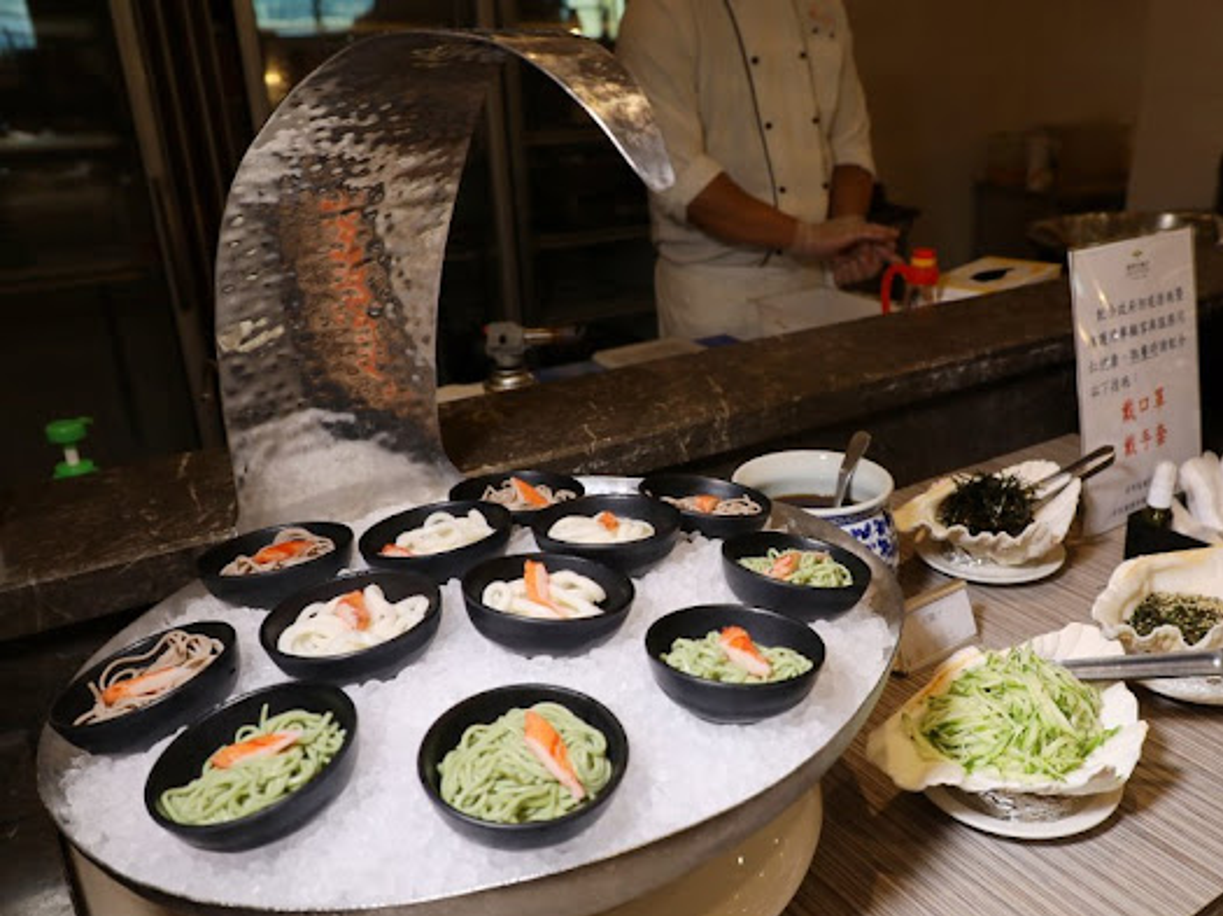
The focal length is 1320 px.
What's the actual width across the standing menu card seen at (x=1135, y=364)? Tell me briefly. Roughly 13.0 cm.
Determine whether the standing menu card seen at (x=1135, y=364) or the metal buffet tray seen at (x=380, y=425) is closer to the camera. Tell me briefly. That would be the metal buffet tray.
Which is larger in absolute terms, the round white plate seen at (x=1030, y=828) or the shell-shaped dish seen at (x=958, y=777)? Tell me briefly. my pick is the shell-shaped dish
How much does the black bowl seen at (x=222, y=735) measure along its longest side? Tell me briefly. 13.9 cm, roughly.
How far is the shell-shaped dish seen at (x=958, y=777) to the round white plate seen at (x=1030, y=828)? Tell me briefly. 7.0 cm
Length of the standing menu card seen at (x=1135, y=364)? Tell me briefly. I'd put the standing menu card seen at (x=1135, y=364) at 30.3 cm.
